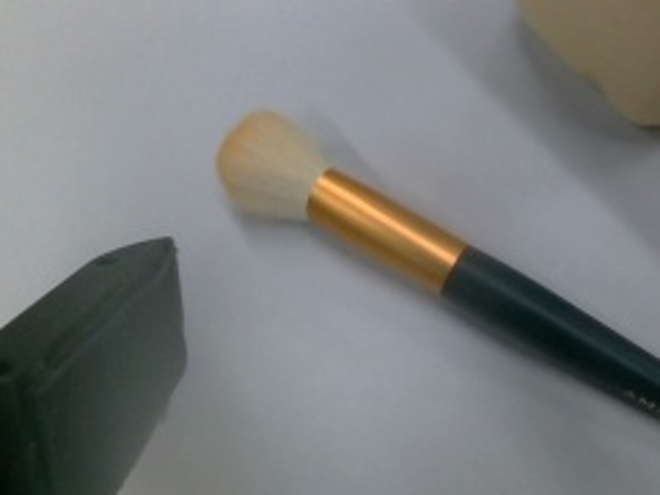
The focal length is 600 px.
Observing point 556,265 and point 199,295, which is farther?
point 199,295

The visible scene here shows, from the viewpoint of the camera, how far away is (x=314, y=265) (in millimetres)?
187

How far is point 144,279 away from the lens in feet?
0.244

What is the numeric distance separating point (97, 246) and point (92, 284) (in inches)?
5.56

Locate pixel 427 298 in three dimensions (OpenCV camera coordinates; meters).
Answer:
(0.029, 0.015, 0.176)

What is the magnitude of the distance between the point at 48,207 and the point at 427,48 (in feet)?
0.464

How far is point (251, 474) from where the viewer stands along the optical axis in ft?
0.559

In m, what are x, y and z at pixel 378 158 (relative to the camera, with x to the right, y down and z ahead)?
(0.016, -0.030, 0.195)

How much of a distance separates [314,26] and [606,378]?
15.6 centimetres

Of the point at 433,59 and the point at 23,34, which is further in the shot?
the point at 23,34

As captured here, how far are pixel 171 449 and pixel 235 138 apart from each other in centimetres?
9.0

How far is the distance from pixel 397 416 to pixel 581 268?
6.9 centimetres

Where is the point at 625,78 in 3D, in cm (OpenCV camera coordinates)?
(8.5, -4.9, 16.1)

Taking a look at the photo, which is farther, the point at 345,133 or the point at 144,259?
the point at 345,133

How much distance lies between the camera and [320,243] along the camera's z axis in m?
0.190

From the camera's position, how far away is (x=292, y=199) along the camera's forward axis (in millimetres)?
175

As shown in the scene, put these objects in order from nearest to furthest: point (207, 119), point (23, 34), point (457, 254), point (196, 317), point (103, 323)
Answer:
point (103, 323) < point (457, 254) < point (196, 317) < point (207, 119) < point (23, 34)

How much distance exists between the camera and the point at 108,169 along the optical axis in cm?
21.4

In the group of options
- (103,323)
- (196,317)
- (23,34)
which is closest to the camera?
(103,323)

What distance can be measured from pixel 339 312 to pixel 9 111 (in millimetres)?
147

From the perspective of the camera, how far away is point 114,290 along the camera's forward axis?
0.070m

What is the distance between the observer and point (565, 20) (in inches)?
6.77

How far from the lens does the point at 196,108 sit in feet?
0.708
